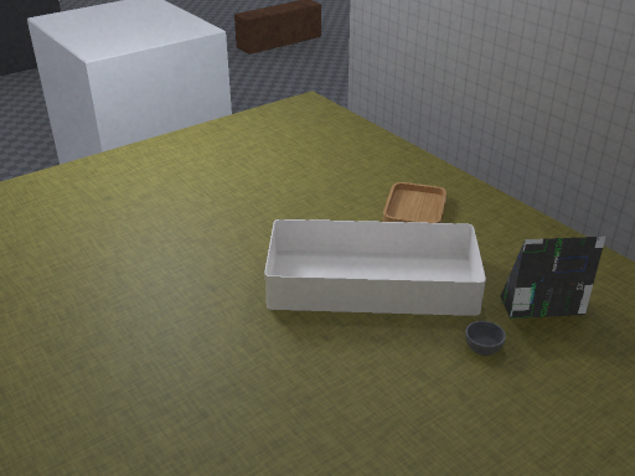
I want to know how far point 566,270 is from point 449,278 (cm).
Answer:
approximately 19.3 cm
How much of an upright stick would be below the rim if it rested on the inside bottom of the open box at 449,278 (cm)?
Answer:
approximately 6.2 cm
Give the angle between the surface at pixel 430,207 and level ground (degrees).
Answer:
approximately 0 deg
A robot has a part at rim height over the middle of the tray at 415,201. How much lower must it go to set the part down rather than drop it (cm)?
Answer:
approximately 1.3 cm
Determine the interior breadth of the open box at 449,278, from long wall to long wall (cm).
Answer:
approximately 15.5 cm
